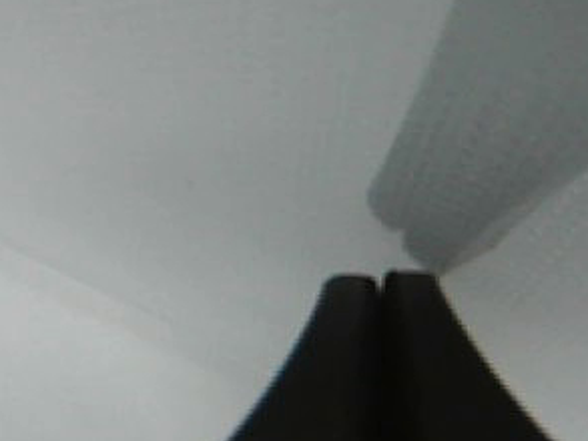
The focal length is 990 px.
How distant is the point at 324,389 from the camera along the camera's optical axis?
9.2 cm

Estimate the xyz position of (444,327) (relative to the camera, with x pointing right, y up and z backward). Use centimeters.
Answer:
(1.5, -1.1, -10.3)

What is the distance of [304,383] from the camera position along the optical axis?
9.3 centimetres

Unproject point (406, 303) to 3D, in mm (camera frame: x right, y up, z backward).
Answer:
(12, -9, -108)

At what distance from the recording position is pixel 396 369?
0.097 metres

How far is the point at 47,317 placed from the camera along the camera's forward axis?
0.276 meters

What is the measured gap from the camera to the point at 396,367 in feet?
0.319

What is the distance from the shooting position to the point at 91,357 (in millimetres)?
272

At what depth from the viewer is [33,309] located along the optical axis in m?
0.276

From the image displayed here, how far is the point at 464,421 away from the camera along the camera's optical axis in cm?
8.6

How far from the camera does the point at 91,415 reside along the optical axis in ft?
0.881
